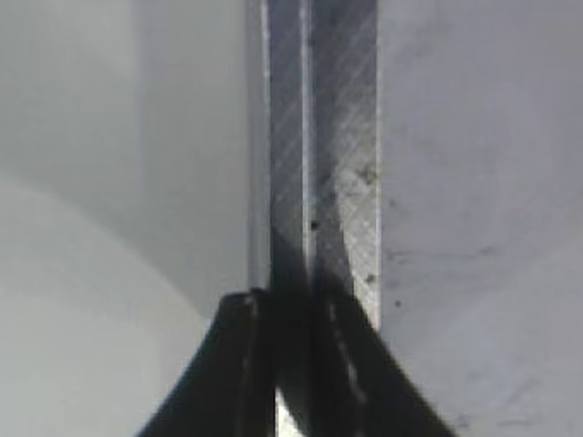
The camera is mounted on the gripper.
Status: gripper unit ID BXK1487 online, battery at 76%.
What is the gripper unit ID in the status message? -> The gripper unit ID is BXK1487.
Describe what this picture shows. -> A blurry close-up of a grey, metallic-looking strip running up and down between two pale surfaces, with dark gripper fingers reaching in from the bottom.
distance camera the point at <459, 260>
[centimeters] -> 13.3 cm
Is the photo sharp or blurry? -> Blurry
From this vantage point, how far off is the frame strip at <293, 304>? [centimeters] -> 12.7 cm
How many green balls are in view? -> None
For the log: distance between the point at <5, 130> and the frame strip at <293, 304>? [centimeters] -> 4.9 cm
